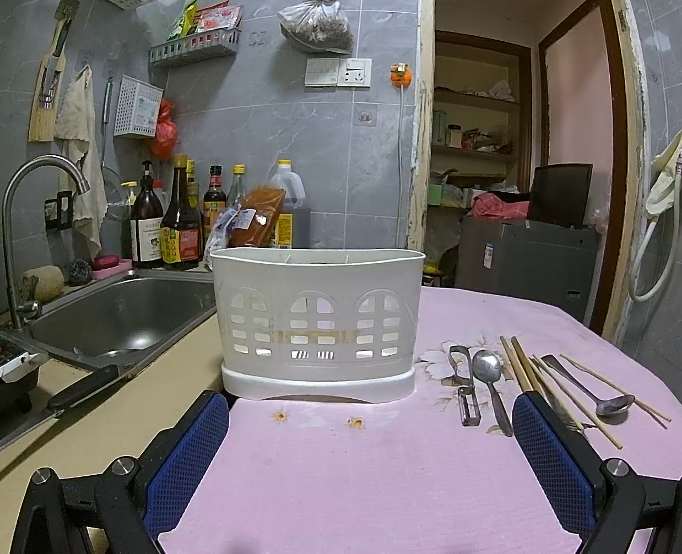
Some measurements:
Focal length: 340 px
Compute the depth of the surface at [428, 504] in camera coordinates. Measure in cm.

Approx. 17.1 cm.

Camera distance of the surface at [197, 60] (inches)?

Approx. 31.0 in.

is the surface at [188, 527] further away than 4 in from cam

Yes.

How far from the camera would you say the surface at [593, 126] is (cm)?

Approx. 111.5 cm.

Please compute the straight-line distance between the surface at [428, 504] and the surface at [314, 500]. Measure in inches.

Approx. 2.8 in.

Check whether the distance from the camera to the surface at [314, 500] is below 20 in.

Yes.

